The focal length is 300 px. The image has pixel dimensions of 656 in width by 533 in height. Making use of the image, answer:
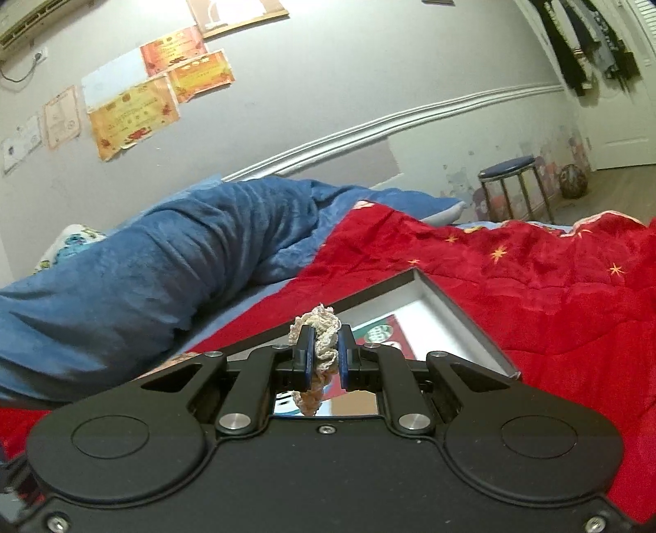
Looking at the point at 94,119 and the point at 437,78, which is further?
the point at 437,78

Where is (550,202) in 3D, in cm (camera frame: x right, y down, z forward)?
(156.1, -38.8, 169.3)

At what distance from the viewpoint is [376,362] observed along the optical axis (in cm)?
9.5

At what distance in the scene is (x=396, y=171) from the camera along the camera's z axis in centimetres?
132.9

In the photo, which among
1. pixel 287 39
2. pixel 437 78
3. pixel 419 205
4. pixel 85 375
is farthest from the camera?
pixel 437 78

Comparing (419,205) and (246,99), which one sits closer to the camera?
(419,205)

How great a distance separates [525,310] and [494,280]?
0.072 m

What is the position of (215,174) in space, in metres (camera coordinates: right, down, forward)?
(-0.434, -0.326, 1.114)

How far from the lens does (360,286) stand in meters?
0.477

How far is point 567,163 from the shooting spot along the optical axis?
1784 mm

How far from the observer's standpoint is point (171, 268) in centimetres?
57.2

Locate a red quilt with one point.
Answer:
(512,287)

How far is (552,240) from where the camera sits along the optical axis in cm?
30.9

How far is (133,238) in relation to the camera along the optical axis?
1.772 feet

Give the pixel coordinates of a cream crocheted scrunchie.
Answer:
(323, 349)

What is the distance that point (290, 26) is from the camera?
3.732ft

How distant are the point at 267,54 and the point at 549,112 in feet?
6.872

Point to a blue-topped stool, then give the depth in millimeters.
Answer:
[508, 167], 1141 millimeters

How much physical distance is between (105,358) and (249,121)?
1020mm

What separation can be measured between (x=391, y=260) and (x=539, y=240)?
250 millimetres
